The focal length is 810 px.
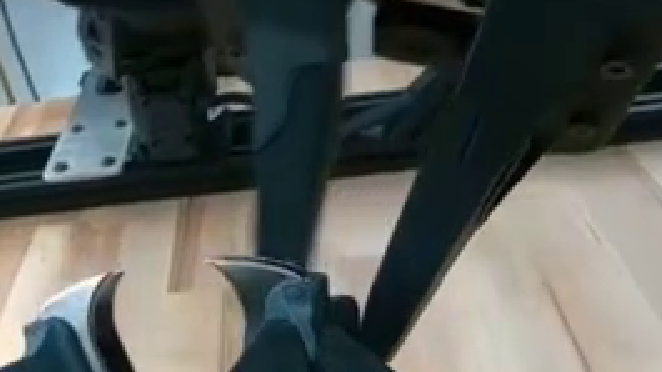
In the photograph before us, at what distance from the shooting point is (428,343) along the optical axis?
370mm

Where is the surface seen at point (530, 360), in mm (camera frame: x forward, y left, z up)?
(358, -85, -76)

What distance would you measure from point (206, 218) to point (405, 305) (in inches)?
13.43

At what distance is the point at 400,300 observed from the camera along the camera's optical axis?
142 millimetres

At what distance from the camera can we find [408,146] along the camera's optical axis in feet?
1.650

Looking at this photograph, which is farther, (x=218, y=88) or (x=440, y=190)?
(x=218, y=88)

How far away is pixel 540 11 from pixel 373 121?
1.190 ft

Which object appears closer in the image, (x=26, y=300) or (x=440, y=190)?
(x=440, y=190)

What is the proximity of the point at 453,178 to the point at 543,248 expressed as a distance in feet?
0.965

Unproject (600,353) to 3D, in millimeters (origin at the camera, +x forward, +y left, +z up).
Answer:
(358, -114, -72)

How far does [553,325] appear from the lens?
0.376 m

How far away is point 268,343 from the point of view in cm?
9.8

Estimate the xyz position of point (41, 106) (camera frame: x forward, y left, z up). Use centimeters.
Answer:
(64.5, 23.9, 6.6)

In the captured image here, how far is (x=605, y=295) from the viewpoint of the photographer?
1.277 ft

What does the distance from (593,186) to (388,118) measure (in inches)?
4.83

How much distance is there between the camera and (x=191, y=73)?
47.5cm

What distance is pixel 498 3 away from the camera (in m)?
0.144

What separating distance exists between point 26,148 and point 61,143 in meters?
0.037

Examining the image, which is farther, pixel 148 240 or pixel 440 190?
pixel 148 240

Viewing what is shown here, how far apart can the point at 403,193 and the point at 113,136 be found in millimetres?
189

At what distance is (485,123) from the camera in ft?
0.478
